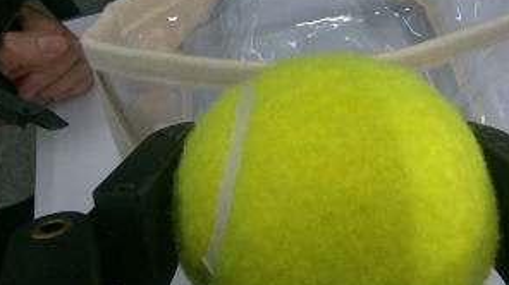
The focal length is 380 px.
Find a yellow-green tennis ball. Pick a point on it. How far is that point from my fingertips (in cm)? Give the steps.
Where the fingertips would meet: pixel (326, 176), depth ≈ 11.2 cm
Yellow-green tennis ball: pixel (349, 253), depth ≈ 6.1 cm
Forward = object depth − fingertip depth = 6.1 − 11.2 = -5.1 cm
Right of the fingertips ≈ 0.0 cm
Down from the fingertips ≈ 1.0 cm
Straight-line distance = √(forward² + right² + down²) = √((-5.1)² + 0.0² + 1.0²) = 5.2 cm
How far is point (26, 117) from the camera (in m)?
0.212
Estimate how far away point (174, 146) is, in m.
0.089
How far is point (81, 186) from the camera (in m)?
0.326
